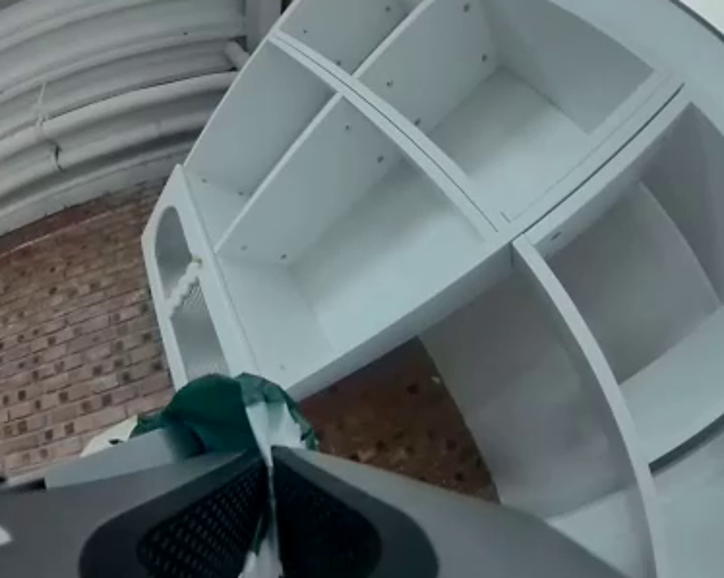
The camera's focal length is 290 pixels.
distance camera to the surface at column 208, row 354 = 0.561m.
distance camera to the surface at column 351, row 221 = 0.667m.
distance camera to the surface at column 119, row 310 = 0.822m.
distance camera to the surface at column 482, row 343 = 0.916m.
